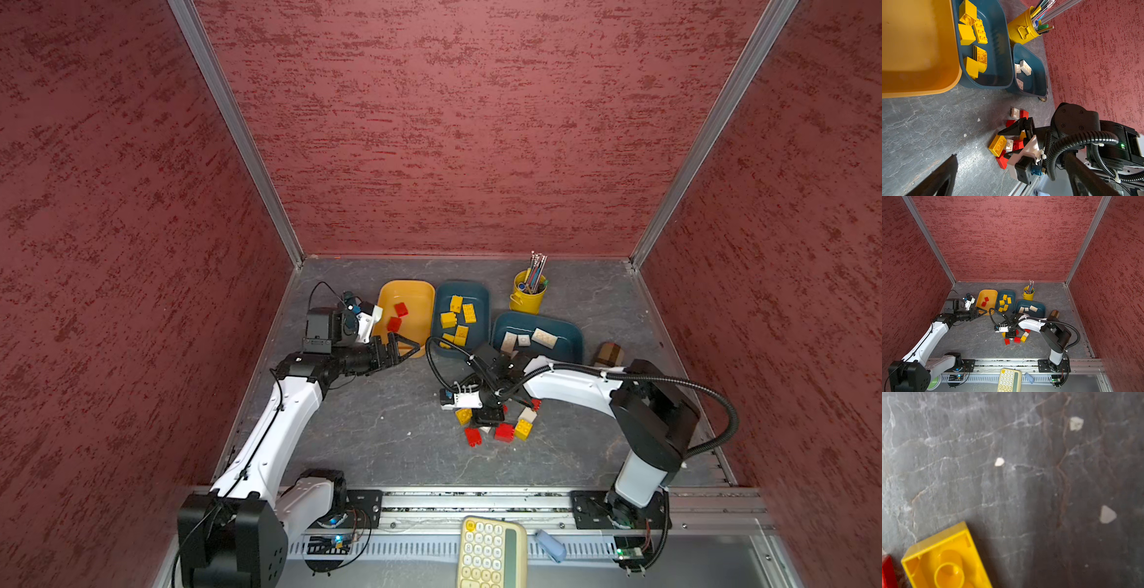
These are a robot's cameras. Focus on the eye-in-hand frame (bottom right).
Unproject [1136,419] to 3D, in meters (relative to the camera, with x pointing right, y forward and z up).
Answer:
(0.060, 0.134, 0.034)

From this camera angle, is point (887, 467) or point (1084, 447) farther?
point (1084, 447)

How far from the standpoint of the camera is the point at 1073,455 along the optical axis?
0.125 meters

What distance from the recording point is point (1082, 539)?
0.128m

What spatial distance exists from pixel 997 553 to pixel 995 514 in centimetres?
2.0

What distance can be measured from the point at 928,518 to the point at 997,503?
0.038m

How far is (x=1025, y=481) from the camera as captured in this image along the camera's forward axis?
11.8cm

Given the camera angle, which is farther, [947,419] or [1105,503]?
[1105,503]

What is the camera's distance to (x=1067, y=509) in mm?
125

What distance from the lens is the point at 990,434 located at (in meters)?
0.111

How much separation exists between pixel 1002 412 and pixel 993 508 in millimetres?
48

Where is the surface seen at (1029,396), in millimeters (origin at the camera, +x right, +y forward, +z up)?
(7, 117, 46)

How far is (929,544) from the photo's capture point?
0.293 ft

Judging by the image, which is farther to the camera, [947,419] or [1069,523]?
[1069,523]

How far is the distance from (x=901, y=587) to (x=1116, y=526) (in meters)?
0.120

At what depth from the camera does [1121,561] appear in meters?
0.135

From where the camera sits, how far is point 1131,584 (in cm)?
13.7

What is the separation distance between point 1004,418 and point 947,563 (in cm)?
7.4

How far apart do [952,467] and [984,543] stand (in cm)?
4.2

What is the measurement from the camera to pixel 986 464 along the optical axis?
111 mm

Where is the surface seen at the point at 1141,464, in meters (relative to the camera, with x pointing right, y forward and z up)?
(0.063, 0.136, 0.012)
